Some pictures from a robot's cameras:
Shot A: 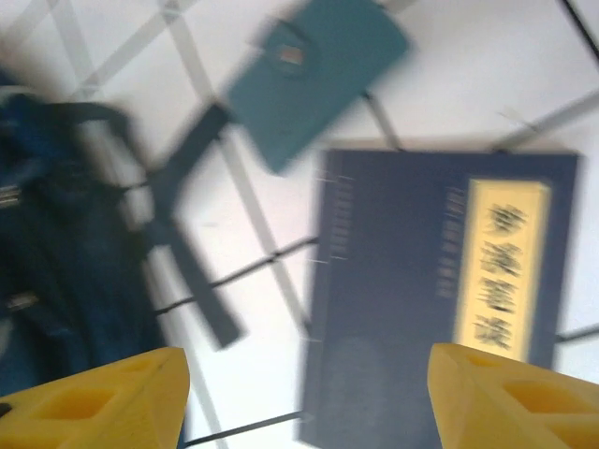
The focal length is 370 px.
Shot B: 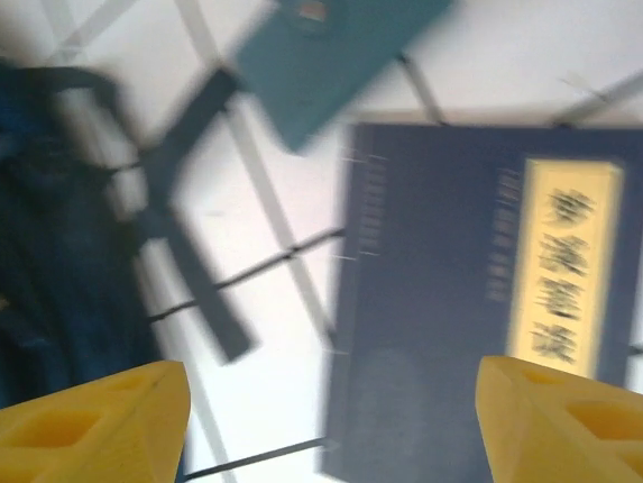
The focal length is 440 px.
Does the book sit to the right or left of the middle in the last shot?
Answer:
right
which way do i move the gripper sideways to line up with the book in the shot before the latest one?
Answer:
right
